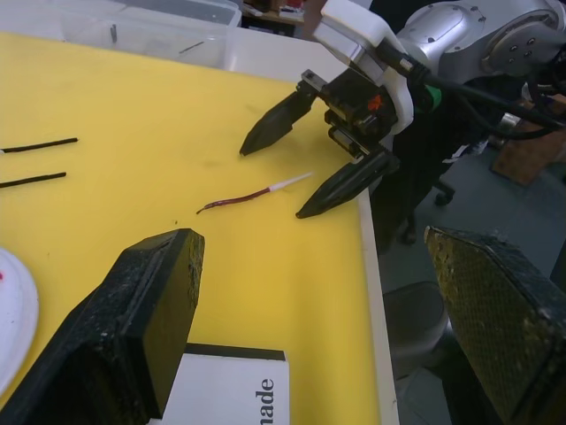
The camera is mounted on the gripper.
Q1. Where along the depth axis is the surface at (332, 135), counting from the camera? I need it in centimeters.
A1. 29.3

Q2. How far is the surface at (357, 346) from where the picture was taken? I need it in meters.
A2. 0.186

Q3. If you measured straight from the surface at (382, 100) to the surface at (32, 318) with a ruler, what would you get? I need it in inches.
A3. 9.6

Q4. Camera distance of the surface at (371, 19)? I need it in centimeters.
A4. 20.9

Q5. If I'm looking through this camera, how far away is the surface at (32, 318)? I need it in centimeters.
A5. 16.3

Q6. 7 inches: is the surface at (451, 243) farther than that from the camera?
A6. no

